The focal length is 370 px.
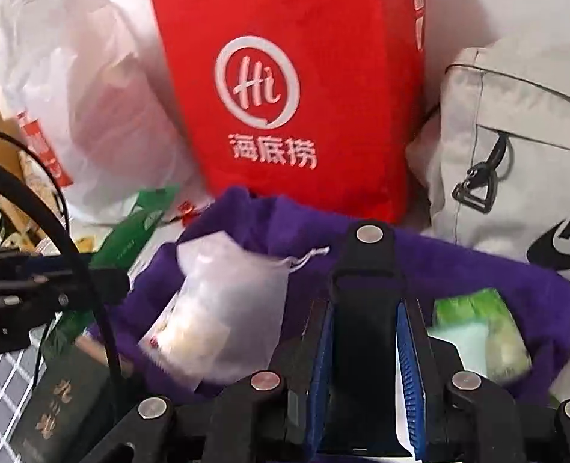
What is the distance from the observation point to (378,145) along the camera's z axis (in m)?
0.278

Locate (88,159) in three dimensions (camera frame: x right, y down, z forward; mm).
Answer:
(-215, -72, 353)

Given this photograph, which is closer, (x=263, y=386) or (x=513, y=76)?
(x=263, y=386)

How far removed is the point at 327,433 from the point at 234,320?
0.187 metres

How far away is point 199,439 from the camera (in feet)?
0.226

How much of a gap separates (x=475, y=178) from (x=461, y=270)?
75mm

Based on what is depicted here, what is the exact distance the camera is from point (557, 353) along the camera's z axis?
0.190 m

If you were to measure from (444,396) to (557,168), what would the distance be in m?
0.232

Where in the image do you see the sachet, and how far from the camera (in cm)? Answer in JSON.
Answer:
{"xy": [136, 234], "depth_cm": 19.1}

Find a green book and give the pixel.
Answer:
[62,408]

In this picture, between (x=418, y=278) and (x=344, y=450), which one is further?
(x=418, y=278)

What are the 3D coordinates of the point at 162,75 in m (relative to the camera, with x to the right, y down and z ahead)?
(-0.182, -0.213, 0.471)

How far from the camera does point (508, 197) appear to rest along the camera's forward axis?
9.49 inches

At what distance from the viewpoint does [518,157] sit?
9.07 inches

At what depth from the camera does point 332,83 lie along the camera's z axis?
0.260 meters

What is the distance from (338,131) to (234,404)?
0.817 ft

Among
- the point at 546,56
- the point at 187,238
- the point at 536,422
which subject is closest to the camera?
the point at 536,422

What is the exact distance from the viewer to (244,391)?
7.6 cm

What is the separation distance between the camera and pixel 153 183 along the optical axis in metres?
0.410
